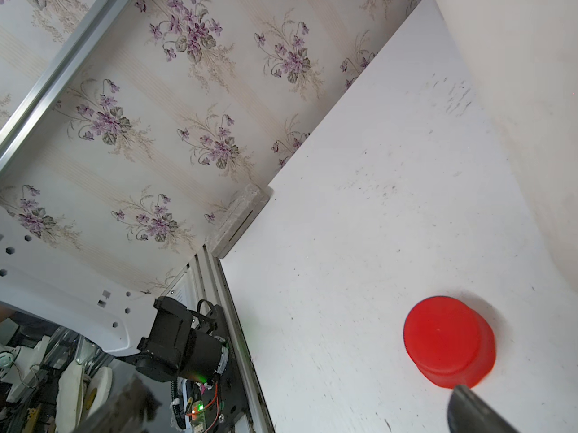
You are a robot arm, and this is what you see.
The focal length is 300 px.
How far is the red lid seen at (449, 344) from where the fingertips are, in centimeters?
21
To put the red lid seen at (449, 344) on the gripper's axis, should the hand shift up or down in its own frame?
down
